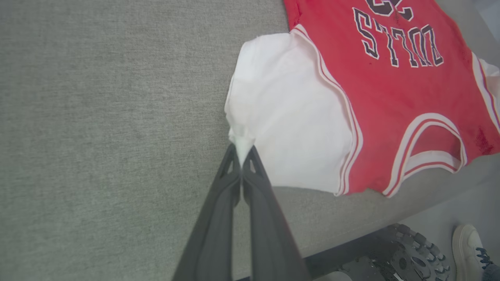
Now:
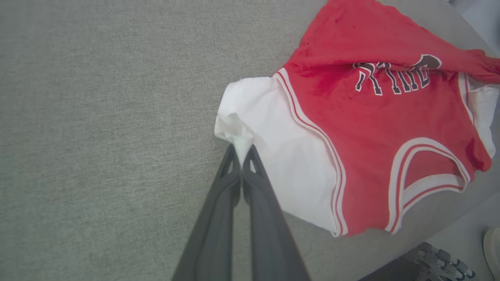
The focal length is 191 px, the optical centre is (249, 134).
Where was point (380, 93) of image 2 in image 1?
[397, 64]
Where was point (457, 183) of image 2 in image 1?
[452, 164]
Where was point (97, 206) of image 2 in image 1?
[101, 128]
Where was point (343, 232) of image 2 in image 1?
[344, 192]
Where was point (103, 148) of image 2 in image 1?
[111, 71]
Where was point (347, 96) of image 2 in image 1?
[367, 62]
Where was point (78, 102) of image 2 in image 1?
[86, 19]
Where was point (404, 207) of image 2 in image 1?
[405, 174]
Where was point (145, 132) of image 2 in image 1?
[157, 60]
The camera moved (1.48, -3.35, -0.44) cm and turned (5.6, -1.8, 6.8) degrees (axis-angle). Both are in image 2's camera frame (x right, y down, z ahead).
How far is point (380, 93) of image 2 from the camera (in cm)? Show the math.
Match in image 1: (397, 64)
Lens distortion: too large to triangulate
Depth ≈ 23.1 cm
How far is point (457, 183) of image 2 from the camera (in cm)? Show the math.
Match in image 1: (452, 164)
Lens distortion: too large to triangulate
Depth ≈ 22.3 cm
